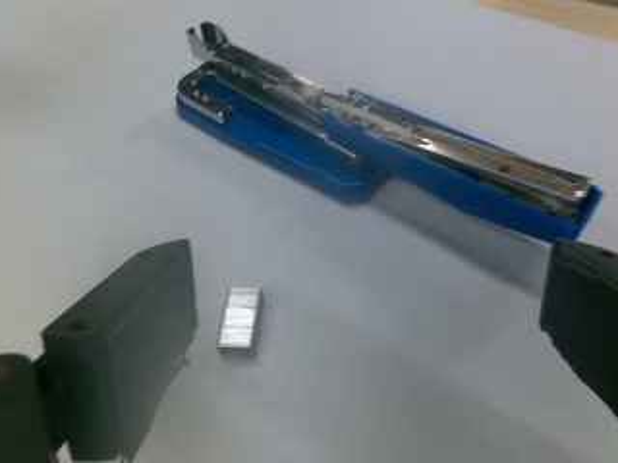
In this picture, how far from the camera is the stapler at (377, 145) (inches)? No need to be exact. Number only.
7
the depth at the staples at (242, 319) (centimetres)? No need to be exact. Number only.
15
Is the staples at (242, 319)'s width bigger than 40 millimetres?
Nope.
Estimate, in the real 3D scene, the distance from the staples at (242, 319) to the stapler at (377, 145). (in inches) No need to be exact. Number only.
3
